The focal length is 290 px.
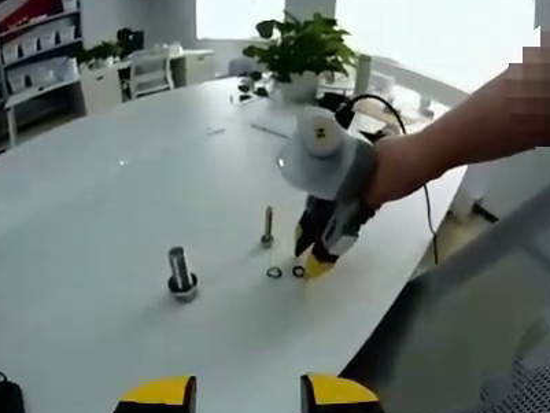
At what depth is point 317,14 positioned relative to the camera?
90.9 cm

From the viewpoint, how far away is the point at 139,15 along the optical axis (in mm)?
4404

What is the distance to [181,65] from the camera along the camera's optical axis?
3200 mm

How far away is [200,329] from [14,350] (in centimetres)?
24.7

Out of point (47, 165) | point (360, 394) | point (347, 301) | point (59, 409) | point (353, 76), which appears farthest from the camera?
point (353, 76)

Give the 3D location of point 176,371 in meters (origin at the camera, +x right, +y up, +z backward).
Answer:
(-0.095, -0.161, -0.240)

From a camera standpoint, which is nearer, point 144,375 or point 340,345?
point 144,375

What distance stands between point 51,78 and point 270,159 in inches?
138.26

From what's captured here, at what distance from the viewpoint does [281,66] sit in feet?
3.17

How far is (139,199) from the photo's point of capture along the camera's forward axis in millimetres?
472

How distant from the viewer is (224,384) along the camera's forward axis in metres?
0.24

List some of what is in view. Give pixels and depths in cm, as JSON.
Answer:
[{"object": "large white oval counter", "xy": [88, 231], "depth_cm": 39.4}, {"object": "potted plant", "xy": [303, 54], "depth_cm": 93.9}]

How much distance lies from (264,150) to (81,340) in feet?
1.75

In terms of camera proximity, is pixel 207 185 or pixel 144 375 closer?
pixel 144 375

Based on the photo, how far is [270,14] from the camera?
3084 millimetres

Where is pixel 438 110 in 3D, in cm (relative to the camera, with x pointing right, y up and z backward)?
(92.9, 56.7, -139.4)

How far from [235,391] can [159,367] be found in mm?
81

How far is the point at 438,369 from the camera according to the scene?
210mm
